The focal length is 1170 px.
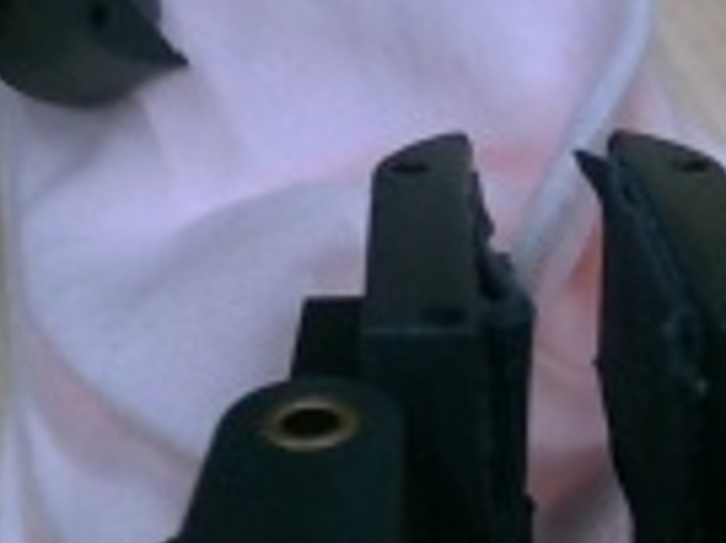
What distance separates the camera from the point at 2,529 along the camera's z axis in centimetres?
12.2

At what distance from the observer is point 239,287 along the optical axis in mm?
119

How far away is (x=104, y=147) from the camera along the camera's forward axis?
0.452ft

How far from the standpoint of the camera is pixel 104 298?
0.122m

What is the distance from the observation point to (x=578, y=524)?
4.67 inches

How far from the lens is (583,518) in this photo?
0.390 ft

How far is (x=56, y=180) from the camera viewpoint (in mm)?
138

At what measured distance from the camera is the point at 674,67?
0.530 feet

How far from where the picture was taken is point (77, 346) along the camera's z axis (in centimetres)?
11.8

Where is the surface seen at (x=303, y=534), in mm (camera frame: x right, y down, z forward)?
(-3, 12, 57)
